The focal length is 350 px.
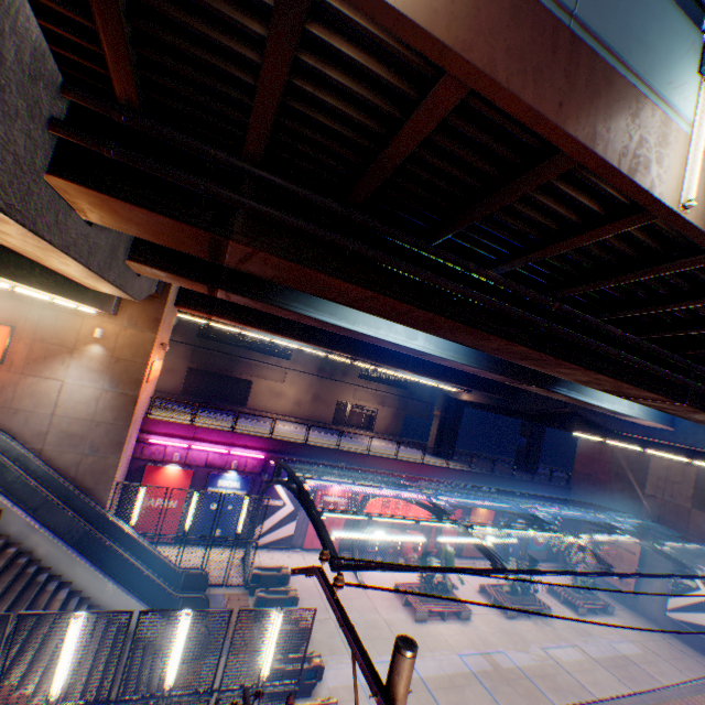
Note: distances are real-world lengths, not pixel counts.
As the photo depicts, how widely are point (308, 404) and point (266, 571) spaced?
1073 inches

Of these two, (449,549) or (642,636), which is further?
(642,636)

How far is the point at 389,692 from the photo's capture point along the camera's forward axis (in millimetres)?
2996

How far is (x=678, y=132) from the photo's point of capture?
479cm

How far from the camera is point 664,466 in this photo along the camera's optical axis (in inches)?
1116

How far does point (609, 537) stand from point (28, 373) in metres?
31.0

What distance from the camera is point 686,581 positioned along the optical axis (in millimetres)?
24906

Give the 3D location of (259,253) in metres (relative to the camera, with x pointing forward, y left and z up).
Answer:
(6.24, 1.65, 1.75)

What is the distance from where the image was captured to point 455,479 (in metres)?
29.1

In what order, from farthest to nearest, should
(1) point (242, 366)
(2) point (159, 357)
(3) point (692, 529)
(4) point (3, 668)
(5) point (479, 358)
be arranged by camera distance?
(1) point (242, 366) → (3) point (692, 529) → (2) point (159, 357) → (5) point (479, 358) → (4) point (3, 668)

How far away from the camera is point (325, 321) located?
12227 millimetres

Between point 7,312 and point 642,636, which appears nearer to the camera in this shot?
point 7,312

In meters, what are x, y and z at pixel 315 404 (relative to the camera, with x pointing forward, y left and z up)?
(46.03, 4.82, -6.83)

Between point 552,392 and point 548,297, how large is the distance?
10554mm

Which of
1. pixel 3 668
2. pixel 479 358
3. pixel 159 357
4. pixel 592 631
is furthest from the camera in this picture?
pixel 592 631

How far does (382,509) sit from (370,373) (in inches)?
987

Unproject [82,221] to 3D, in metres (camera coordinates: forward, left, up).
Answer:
(6.41, 4.92, 2.38)

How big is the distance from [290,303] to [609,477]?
34620 mm

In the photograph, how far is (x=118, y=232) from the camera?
8.52 m

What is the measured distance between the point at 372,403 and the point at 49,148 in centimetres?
4608

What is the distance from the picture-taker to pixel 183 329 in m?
39.9

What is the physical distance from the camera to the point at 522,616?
22.8 m
